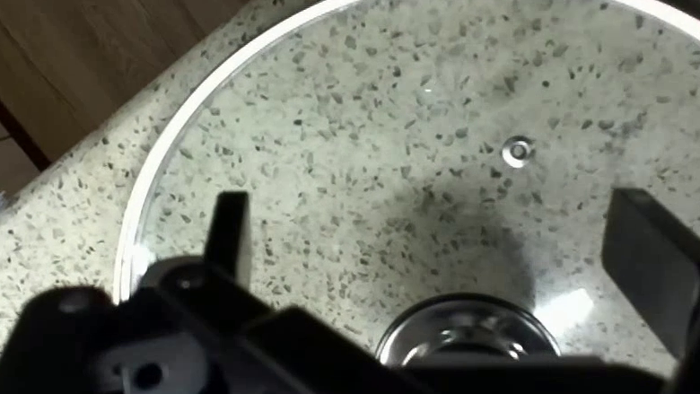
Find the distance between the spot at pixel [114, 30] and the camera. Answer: Roughly 109.7 cm
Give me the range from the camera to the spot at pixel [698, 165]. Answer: Roughly 22.6 cm
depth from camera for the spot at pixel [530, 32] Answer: Roughly 21.9 cm
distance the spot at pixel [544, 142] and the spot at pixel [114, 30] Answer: Roughly 102.3 cm
